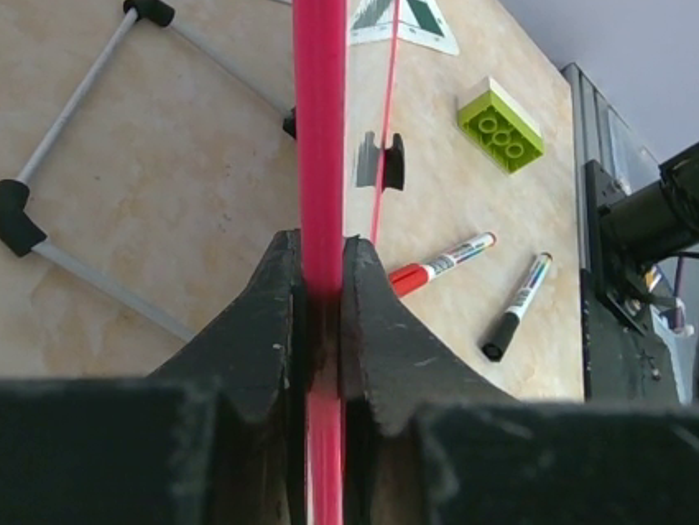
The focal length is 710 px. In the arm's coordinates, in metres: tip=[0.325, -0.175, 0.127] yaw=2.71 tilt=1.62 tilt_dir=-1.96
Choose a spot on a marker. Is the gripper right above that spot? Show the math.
Marker: at (502, 334)
Where the gripper would land: (77, 432)
Error right in the image: about 0.233 m
Error up in the image: about 0.122 m
Image right, in the arm's axes = (cos(yaw), sin(yaw)) = (cos(2.71), sin(2.71)) = (-0.908, 0.418)
Image up, in the arm's axes = (-sin(yaw), cos(yaw)) = (-0.418, -0.908)
Move = error right * image right + error up * image up = 0.233 * (-0.908, 0.418) + 0.122 * (-0.418, -0.908) = (-0.263, -0.013) m
Target = tip + move = (0.325, -0.175) + (-0.263, -0.013) = (0.062, -0.188) m
Distance to move = sqrt((-0.263)^2 + (-0.013)^2) = 0.263 m
Lined up (within 0.02 m)? 0.263 >= 0.02, so no
